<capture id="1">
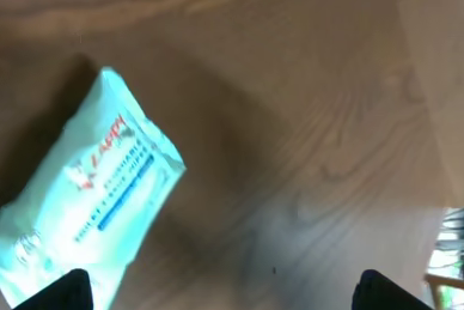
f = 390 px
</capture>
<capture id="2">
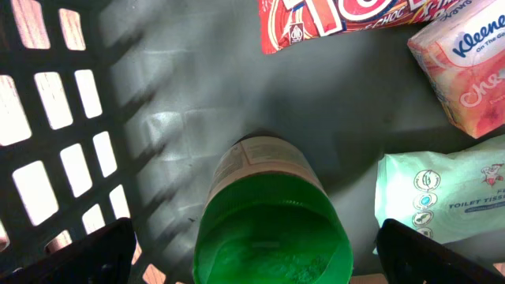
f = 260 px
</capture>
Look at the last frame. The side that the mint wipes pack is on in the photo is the right.
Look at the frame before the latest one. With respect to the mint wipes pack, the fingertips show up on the right side of the frame.
